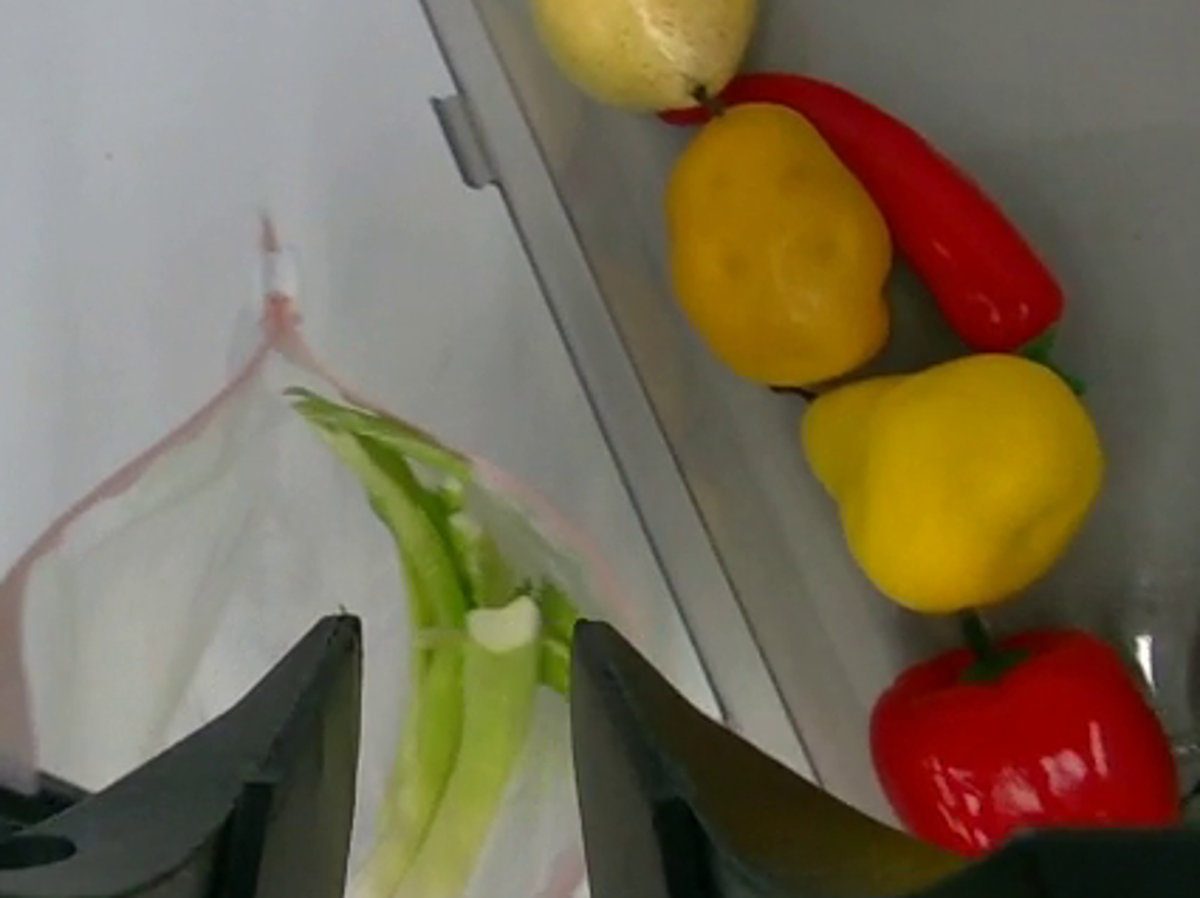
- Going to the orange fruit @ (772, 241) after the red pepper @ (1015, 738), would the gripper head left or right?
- left
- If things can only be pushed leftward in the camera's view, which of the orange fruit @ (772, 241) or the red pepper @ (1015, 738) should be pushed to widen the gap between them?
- the orange fruit
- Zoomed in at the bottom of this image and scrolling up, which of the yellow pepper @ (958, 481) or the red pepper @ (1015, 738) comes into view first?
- the red pepper
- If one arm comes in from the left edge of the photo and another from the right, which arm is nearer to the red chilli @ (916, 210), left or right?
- right
